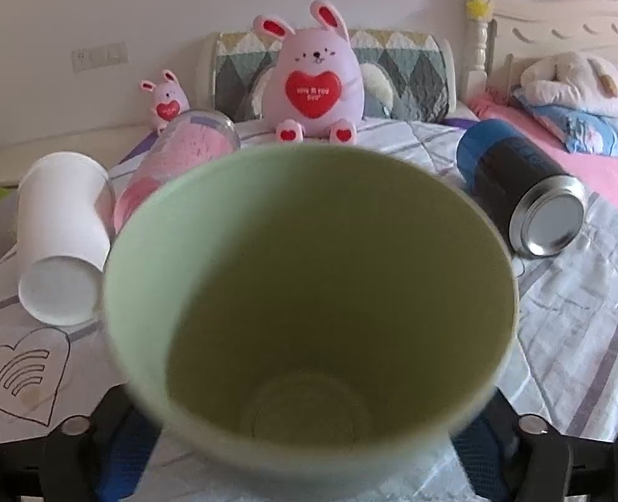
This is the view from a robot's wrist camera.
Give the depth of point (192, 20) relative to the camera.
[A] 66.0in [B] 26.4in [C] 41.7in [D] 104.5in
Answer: [C] 41.7in
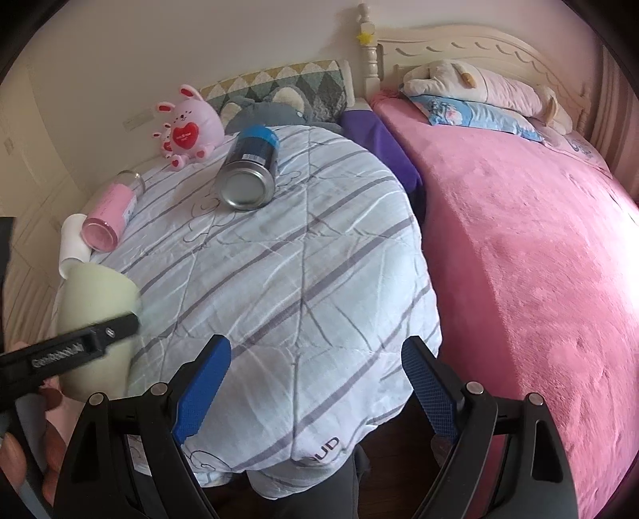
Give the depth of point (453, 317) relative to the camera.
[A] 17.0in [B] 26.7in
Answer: [A] 17.0in
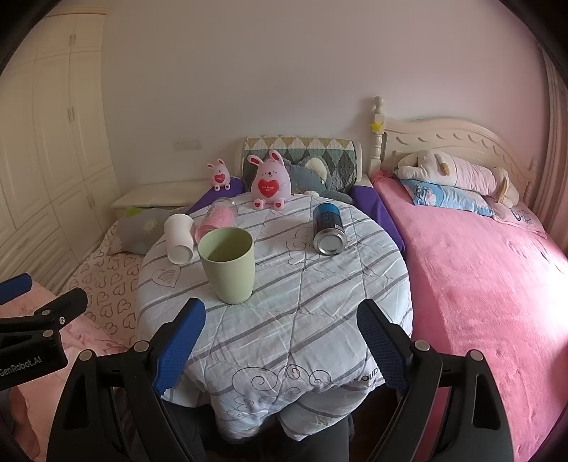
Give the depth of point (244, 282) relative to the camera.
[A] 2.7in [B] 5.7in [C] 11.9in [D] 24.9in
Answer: [C] 11.9in
